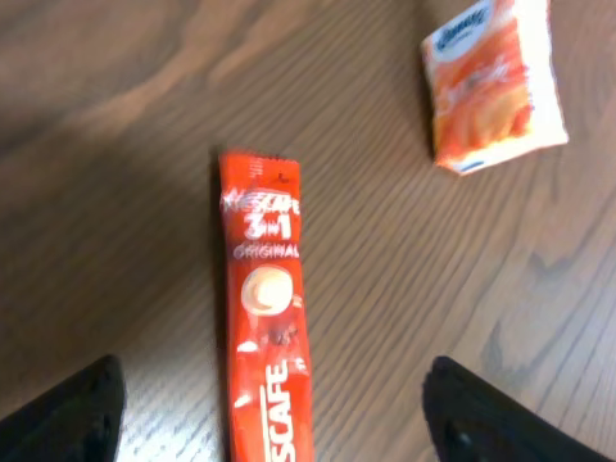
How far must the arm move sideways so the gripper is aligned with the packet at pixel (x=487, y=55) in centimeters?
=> 9.9 right
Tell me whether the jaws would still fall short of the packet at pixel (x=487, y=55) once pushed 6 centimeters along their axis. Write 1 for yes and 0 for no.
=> 1
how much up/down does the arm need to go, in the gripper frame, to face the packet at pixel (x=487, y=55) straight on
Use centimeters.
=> 6.1 up
